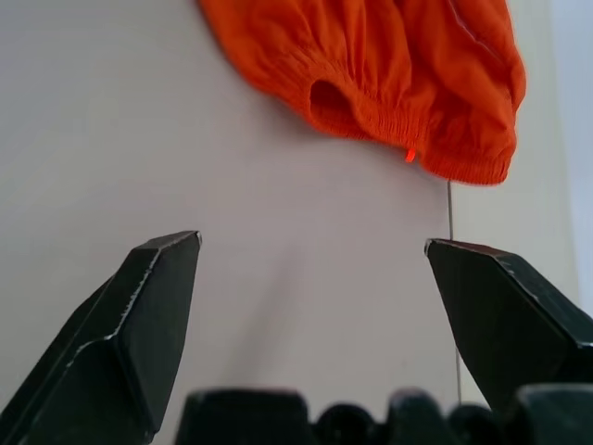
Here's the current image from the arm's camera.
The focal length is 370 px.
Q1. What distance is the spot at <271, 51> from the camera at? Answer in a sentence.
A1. The photo places the spot at <271, 51> at a depth of 18.3 cm.

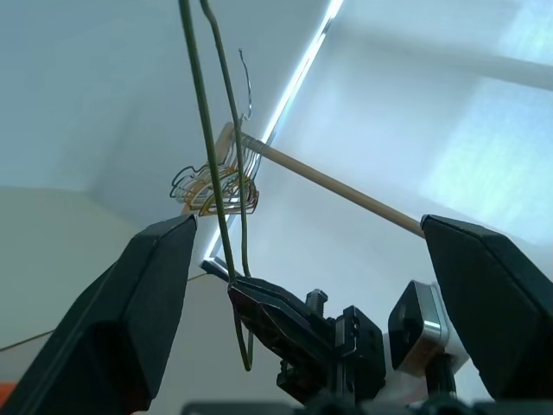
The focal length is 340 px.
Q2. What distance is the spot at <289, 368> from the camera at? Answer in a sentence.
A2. The photo places the spot at <289, 368> at a depth of 18.8 cm.

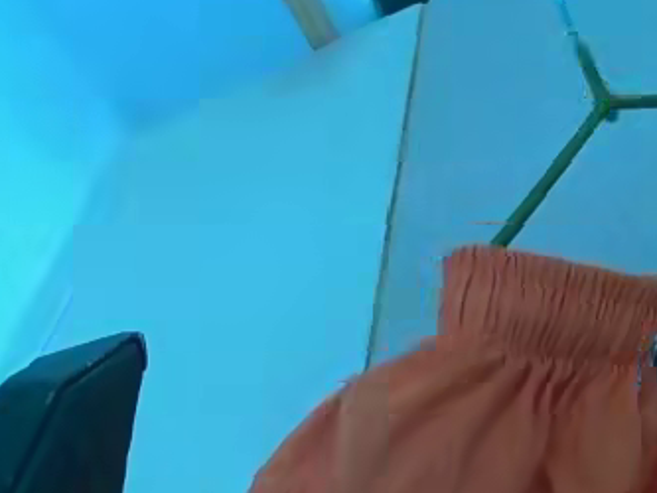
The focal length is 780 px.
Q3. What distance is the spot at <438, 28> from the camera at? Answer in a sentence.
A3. The photo places the spot at <438, 28> at a depth of 74.4 cm.

